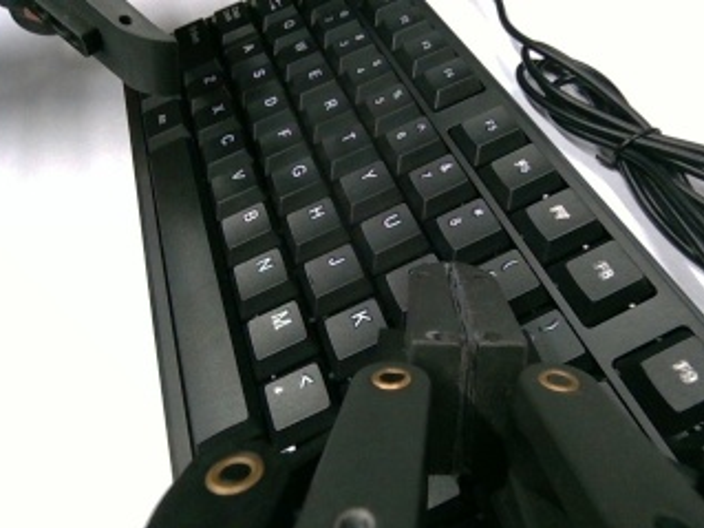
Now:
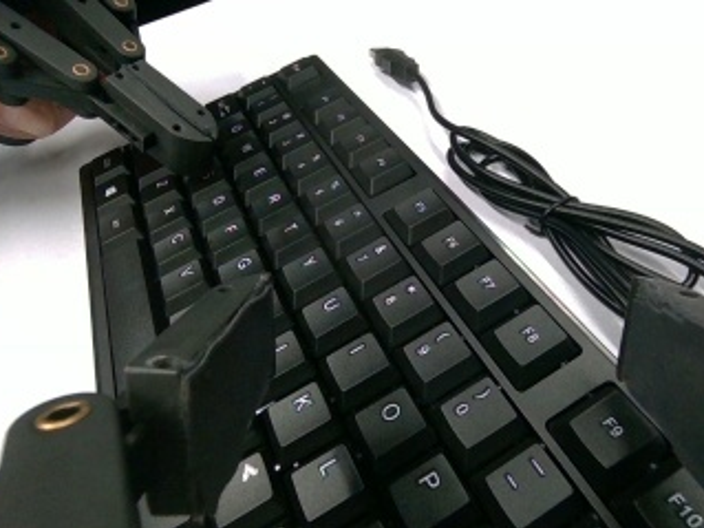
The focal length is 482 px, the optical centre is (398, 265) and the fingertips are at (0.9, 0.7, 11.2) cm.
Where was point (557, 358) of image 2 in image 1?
[629, 298]
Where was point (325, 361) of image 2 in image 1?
[384, 278]
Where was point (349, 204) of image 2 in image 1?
[412, 116]
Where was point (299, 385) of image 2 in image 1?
[356, 300]
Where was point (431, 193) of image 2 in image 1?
[502, 111]
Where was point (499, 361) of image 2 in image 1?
[567, 294]
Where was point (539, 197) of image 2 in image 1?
[617, 126]
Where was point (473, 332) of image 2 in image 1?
[540, 262]
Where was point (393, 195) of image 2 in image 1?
[461, 110]
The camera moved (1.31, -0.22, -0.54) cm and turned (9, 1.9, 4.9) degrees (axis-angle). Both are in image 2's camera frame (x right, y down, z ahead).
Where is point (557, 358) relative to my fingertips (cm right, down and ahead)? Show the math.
Same point in image 1: (629, 298)
Lens distortion: small
Without the rotation = (629, 298) rotated by (-9, -1.9, -4.9) degrees = (619, 355)
Shift in x = 619 - 557 = 62 px
Pixels from centre = 619 - 398 = 221 px
Depth = (focal length * move right - pixels from centre * move ahead) / shift = (482 * 1.31 - 221 * (-0.54)) / 62 = (631.42 - (-119.34)) / 62 = 750.76 / 62 = 12.1 cm
Right of the camera = (x - centre x) * depth / focal length = (557 - 398) * 12.1 / 482 = 4.0 cm
Down from the camera = (y - centre y) * depth / focal length = (358 - 265) * 12.1 / 482 = 2.3 cm
Offset = (right, down, depth) - fingertips = (4.0, 2.3, 12.1) - (0.9, 0.7, 11.2) = (3.1, 1.6, 0.9) cm
Would closing now pinch that exact spot? no
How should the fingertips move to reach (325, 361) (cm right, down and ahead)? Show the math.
Same point in image 1: (384, 278)
Lens distortion: small
Without the rotation = (384, 278) rotated by (-9, -1.9, -4.9) degrees = (372, 357)
Shift in x = 372 - 325 = 47 px
Pixels from centre = 372 - 398 = -26 px
Depth = (focal length * move right - pixels from centre * move ahead) / shift = (482 * 1.31 - (-26) * (-0.54)) / 47 = (631.42 - 14.04) / 47 = 617.38 / 47 = 13.1 cm
Right of the camera = (x - centre x) * depth / focal length = (325 - 398) * 13.1 / 482 = -2.0 cm
Down from the camera = (y - centre y) * depth / focal length = (361 - 265) * 13.1 / 482 = 2.6 cm
Offset = (right, down, depth) - fingertips = (-2.0, 2.6, 13.1) - (0.9, 0.7, 11.2) = (-2.9, 1.9, 1.9) cm
Would closing now pinch that exact spot? no
